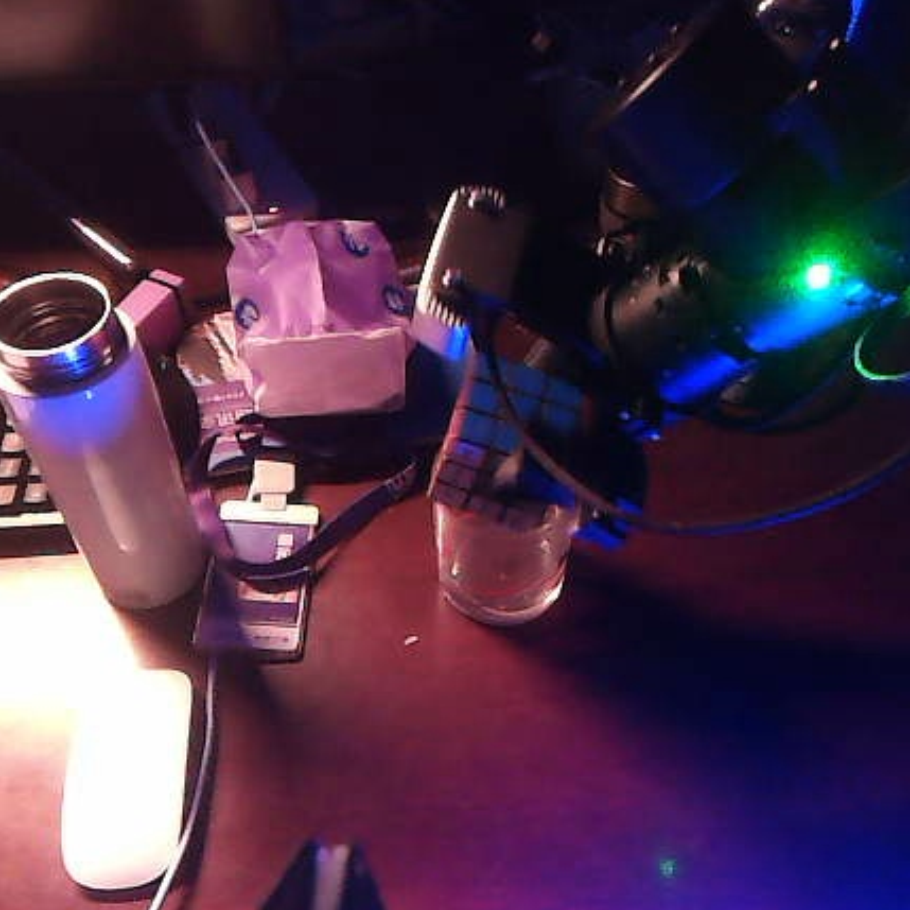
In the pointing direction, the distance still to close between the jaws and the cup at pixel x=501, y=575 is 35.6 cm.
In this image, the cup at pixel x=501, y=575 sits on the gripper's right.
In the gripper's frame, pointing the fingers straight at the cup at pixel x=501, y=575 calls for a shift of 4.7 cm right and 21.5 cm down.
